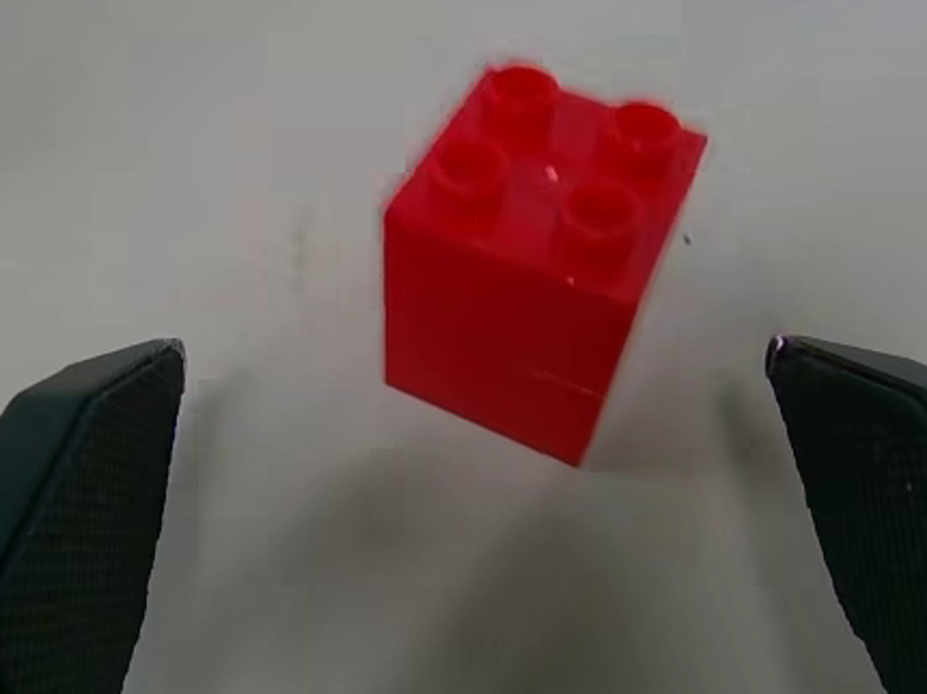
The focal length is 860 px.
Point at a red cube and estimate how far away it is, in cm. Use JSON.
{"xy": [546, 255], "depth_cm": 9.1}
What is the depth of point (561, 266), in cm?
9.0
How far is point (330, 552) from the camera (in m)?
0.105
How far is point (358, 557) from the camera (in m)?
0.105
